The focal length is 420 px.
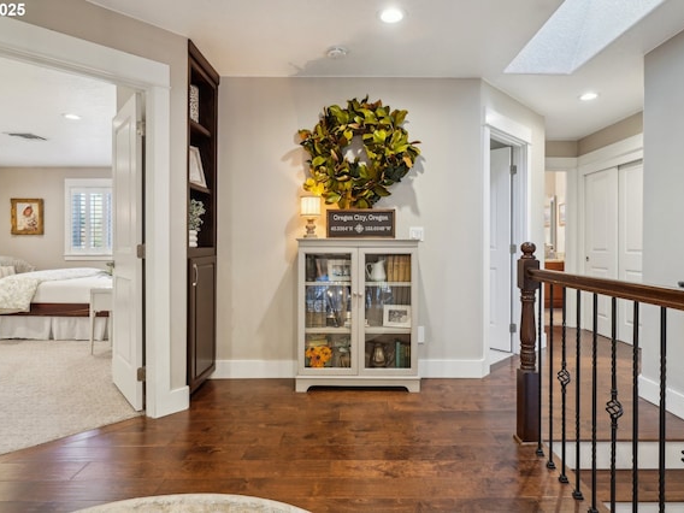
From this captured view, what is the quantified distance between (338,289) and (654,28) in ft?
8.73

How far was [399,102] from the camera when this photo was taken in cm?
338

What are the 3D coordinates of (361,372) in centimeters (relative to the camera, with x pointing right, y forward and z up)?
(15, 309, -86)

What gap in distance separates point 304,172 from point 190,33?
122 centimetres

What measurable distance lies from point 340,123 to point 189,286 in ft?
5.45

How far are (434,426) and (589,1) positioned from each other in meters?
3.13

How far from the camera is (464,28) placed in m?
2.60

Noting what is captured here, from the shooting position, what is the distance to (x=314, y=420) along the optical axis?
101 inches

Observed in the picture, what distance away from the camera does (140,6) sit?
240 centimetres

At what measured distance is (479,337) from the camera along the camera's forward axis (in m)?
3.40

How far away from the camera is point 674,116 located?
2.66 m

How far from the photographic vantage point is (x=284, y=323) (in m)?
3.42

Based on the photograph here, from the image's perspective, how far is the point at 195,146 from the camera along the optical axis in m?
3.33

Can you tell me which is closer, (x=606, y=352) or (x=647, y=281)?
(x=647, y=281)

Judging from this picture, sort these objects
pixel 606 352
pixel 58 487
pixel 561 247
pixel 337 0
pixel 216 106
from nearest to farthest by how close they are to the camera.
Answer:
pixel 58 487 < pixel 337 0 < pixel 216 106 < pixel 606 352 < pixel 561 247

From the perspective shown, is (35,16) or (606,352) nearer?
(35,16)

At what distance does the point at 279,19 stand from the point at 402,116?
1.17 meters

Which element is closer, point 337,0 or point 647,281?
point 337,0

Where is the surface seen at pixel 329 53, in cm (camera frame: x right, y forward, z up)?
(-9, 296, 144)

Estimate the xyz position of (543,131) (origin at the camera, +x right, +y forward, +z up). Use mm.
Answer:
(2080, 4243, 1285)

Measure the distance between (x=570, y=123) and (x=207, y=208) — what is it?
3.91 metres

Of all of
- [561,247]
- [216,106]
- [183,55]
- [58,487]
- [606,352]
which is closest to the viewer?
[58,487]

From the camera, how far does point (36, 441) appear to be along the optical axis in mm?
2346
